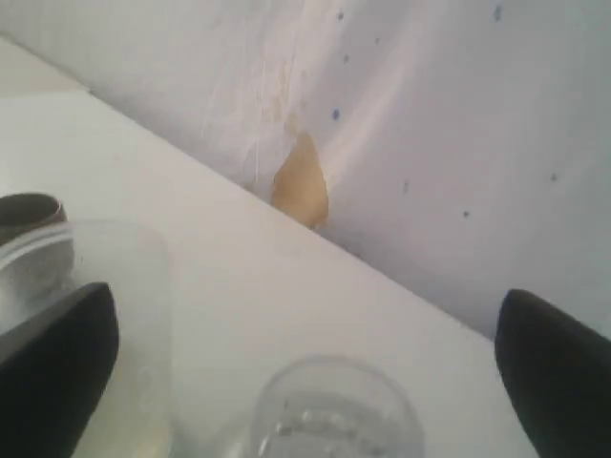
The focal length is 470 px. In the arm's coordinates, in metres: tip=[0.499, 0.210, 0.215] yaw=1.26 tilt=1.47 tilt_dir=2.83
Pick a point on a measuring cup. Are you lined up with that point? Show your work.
Measuring cup: pixel (335, 411)
Where the gripper would land if lowered vertically: below the picture
Error right in the picture ≈ 0.041 m
Error up in the picture ≈ 0.166 m
Picture right, in the arm's axes = (cos(yaw), sin(yaw)) = (cos(1.26), sin(1.26)) = (0.306, 0.952)
Picture up, in the arm's axes = (-sin(yaw), cos(yaw)) = (-0.952, 0.306)
Move = error right × picture right + error up × picture up = 0.041 × (0.306, 0.952) + 0.166 × (-0.952, 0.306) = (-0.145, 0.090) m
Target = tip + move = (0.499, 0.210) + (-0.145, 0.090) = (0.354, 0.300) m
Length of the move = √((-0.145)² + 0.090²) = 0.171 m
Lined up (within 0.02 m)? 0.171 ≥ 0.02, so no
